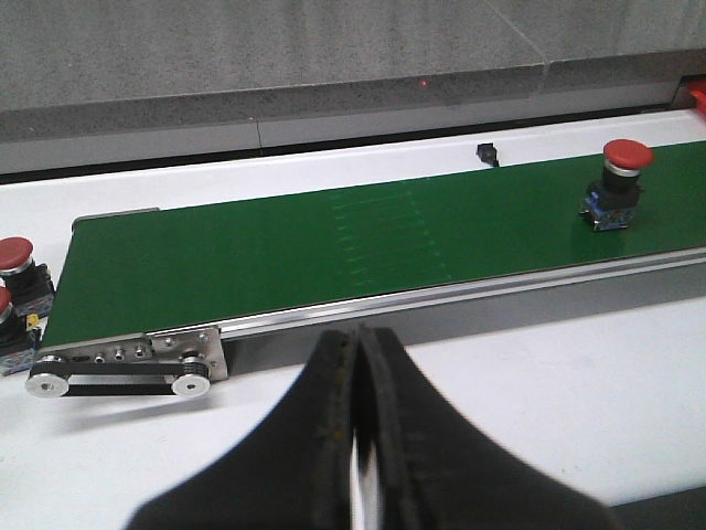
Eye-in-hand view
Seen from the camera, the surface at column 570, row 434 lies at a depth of 414 millimetres.
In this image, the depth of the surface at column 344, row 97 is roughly 668 millimetres.
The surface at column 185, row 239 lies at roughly 486 millimetres from the camera.
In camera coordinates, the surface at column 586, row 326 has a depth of 489 millimetres.
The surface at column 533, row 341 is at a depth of 478 millimetres.
